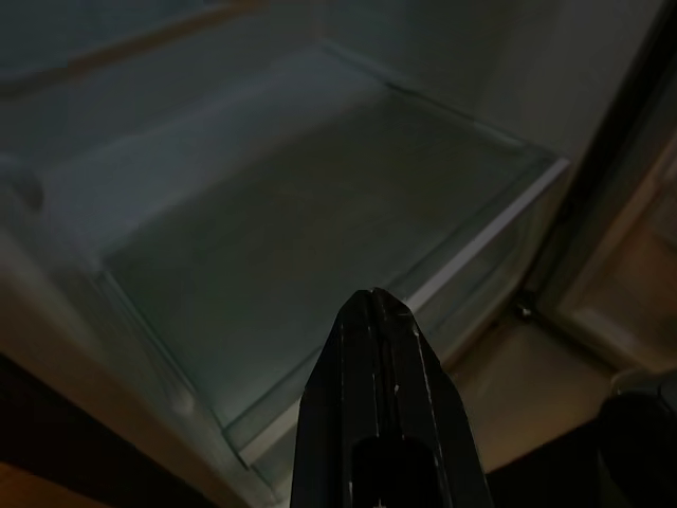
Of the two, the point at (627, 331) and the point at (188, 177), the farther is the point at (627, 331).
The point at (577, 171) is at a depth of 46.1 cm.
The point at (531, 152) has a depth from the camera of 46.9 cm.
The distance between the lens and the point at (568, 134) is 44.5 cm.
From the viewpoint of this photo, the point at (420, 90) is 53.6 cm away.
